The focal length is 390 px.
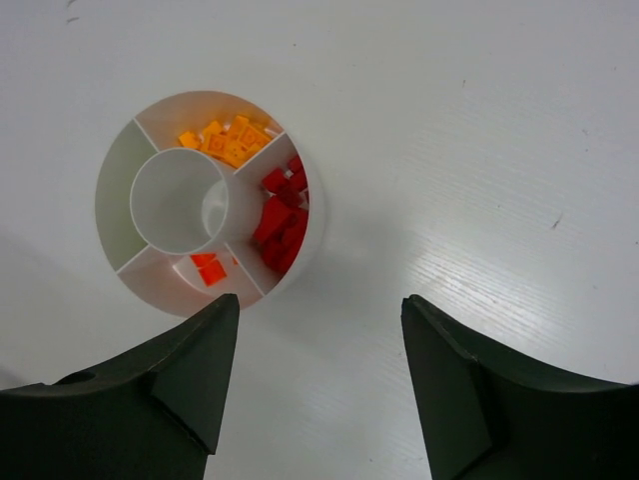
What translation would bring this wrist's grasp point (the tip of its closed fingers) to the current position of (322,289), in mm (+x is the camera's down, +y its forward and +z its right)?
(16, 183, 0)

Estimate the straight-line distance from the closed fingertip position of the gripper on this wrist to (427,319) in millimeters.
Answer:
46

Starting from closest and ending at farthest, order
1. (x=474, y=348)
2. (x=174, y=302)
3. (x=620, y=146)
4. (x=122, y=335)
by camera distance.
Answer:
(x=474, y=348), (x=174, y=302), (x=620, y=146), (x=122, y=335)

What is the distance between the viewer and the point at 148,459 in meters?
0.073

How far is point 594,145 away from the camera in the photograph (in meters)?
0.302

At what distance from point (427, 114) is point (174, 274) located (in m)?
0.243

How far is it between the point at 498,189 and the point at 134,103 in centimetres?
32.6

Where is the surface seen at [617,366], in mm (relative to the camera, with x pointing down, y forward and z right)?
(94, 301, 225)

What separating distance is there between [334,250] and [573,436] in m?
0.280

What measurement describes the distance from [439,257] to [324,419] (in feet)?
0.550

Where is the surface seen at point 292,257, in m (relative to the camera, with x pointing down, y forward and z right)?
(0.009, 0.274, -0.024)

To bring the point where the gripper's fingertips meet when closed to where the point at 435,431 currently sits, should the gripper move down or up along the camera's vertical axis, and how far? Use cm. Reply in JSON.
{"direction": "down", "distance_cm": 3.0}

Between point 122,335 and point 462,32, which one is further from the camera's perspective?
point 122,335

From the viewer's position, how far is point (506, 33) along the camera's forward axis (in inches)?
12.18

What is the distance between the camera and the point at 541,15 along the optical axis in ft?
1.003

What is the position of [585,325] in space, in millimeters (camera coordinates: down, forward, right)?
(63, 304, 202)

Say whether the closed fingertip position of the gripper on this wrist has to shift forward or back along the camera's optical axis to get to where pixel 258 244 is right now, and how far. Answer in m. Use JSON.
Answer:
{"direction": "forward", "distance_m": 0.138}

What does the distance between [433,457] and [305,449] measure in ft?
0.849

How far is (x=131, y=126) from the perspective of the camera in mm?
258

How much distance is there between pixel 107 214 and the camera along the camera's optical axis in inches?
10.60

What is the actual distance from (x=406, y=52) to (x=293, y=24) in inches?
3.94

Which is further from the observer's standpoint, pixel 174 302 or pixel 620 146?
pixel 620 146

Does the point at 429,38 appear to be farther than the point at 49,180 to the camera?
No

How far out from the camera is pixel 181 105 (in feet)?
0.867

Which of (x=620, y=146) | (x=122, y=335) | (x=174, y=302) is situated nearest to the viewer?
(x=174, y=302)

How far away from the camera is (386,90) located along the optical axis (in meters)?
0.323

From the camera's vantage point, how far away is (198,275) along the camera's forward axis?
0.319 m
